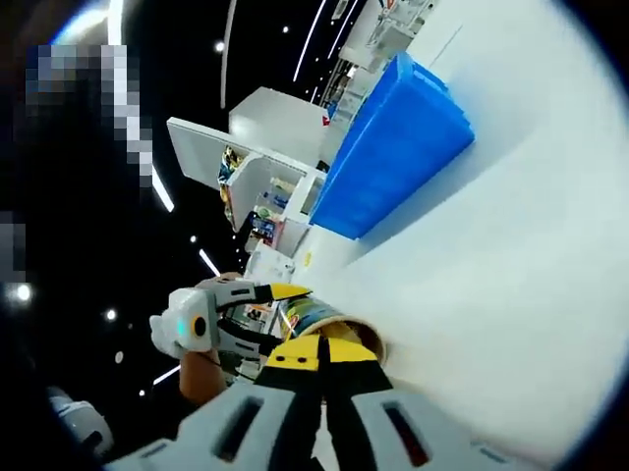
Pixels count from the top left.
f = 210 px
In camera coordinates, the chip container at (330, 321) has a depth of 123 mm.
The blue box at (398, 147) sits 149 mm from the camera.
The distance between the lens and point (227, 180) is 1134 mm.
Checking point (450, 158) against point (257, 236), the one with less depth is point (450, 158).
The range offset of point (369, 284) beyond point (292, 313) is 37 mm.
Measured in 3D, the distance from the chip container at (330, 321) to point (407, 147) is 142 mm.
